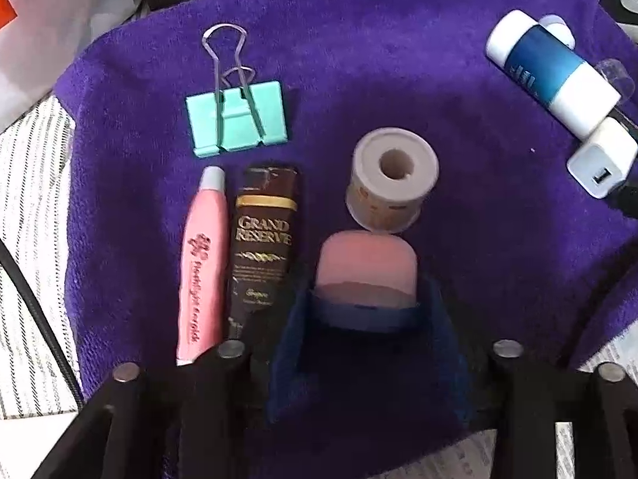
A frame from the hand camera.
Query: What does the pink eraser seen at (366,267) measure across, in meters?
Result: Roughly 0.032 m.
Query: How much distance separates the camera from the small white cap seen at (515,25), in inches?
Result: Estimated at 6.5 in.
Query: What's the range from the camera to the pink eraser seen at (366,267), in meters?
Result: Somewhere near 0.114 m.
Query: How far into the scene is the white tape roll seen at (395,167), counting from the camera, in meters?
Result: I'd estimate 0.125 m.
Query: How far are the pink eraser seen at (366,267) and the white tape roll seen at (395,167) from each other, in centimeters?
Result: Around 3.6 cm.
